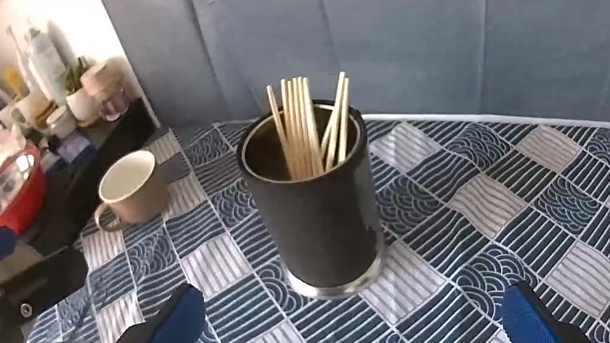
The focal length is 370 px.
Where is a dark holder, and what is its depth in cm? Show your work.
Location: (320, 220)
Edges: (260, 212), (374, 194)
Apparent size = √((374 − 260)² + (212 − 194)²) = 115 px
Real size ≈ 9.8 cm
Distance from the camera = focal length × real size / apparent size = 370 × 9.8 / 115 = 31.5 cm
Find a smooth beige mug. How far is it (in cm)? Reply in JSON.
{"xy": [140, 191], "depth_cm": 44.1}
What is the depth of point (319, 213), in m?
0.29
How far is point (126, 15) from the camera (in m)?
0.49
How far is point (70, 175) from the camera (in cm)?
49.3
